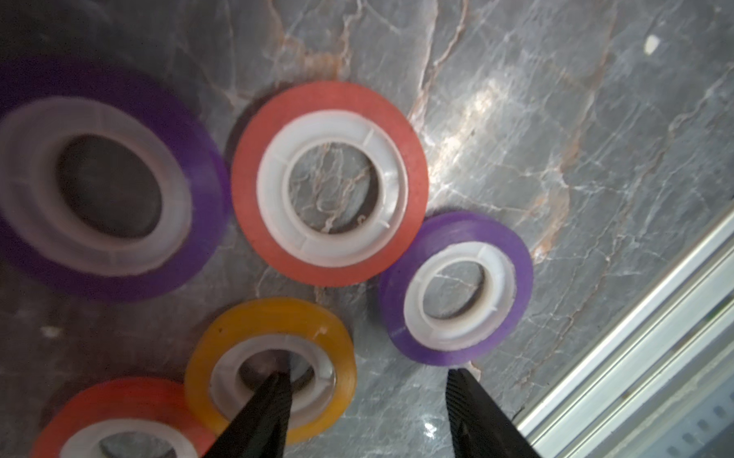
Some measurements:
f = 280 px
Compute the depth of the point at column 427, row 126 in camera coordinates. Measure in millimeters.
80 millimeters
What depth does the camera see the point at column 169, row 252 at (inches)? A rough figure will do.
3 inches
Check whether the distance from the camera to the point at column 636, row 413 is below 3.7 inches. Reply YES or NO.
NO
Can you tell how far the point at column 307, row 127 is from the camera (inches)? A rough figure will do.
3 inches
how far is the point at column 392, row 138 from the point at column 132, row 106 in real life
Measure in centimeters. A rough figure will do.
6 centimeters
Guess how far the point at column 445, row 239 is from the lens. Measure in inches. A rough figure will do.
3 inches
